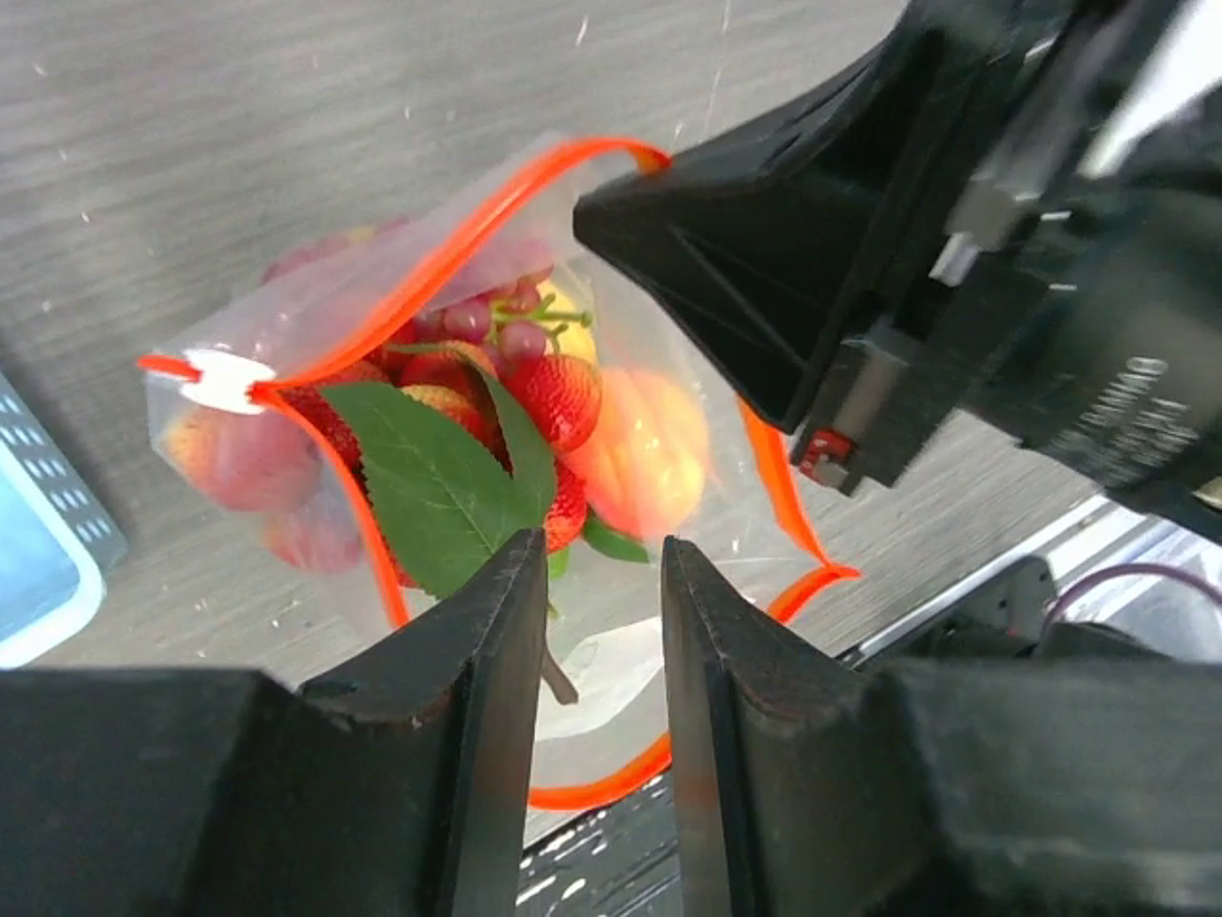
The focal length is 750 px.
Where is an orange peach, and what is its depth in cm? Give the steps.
Pixel: (642, 467)
Opposite edges: (610, 524), (675, 385)
Apparent size = √((675 - 610)² + (524 - 385)²) = 153 px
Real size ≈ 6.5 cm
Depth = focal length · real size / apparent size = 750 · 6.5 / 153 = 31.9 cm
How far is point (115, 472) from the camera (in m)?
0.335
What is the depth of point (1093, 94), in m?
0.091
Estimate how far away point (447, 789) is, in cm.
6.1
